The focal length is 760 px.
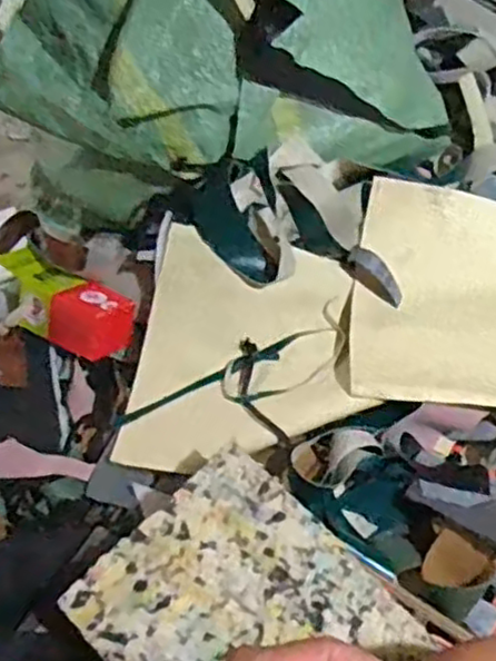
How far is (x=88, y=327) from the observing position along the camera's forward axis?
0.82 metres

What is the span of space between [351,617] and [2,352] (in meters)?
0.46

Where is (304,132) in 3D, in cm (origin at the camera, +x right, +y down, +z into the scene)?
(6.0, -21.1, 80.9)

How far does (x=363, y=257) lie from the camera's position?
2.685 ft

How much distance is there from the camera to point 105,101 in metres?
0.76

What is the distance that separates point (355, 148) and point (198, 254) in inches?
8.39

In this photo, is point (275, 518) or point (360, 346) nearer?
point (275, 518)

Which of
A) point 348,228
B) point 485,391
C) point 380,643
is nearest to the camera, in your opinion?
point 380,643

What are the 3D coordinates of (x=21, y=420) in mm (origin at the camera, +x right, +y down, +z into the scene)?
(-237, 93, 807)

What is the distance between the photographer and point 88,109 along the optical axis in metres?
0.75

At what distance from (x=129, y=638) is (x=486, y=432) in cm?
40.2

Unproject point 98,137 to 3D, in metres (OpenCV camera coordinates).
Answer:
(-0.147, -0.191, 0.755)

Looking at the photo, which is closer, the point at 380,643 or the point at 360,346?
the point at 380,643

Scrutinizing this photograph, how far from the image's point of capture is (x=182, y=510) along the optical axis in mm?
678

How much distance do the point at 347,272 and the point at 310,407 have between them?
167mm

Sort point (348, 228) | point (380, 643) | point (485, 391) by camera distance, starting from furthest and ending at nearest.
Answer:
point (348, 228) > point (485, 391) > point (380, 643)

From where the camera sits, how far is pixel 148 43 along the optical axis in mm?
740

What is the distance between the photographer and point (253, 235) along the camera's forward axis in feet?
2.65

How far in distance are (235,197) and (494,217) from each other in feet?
0.99

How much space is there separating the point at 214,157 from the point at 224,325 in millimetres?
176

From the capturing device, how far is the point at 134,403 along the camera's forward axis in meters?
0.81

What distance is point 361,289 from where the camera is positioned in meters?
0.84

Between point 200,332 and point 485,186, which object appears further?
point 485,186
